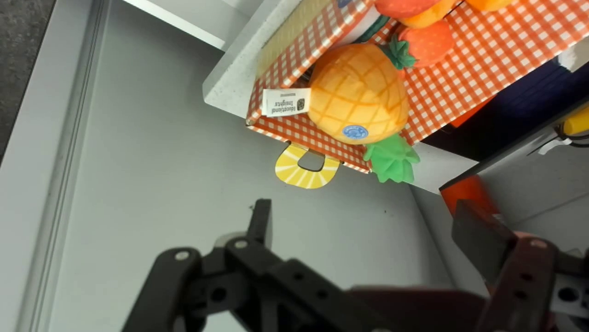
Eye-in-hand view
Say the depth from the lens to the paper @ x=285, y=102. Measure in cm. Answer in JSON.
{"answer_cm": 26.4}

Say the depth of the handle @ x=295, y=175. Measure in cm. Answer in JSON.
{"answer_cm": 34.5}

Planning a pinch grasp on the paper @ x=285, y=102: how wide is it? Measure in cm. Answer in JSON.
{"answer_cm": 2.1}

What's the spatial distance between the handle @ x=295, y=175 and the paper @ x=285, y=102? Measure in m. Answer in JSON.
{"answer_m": 0.101}

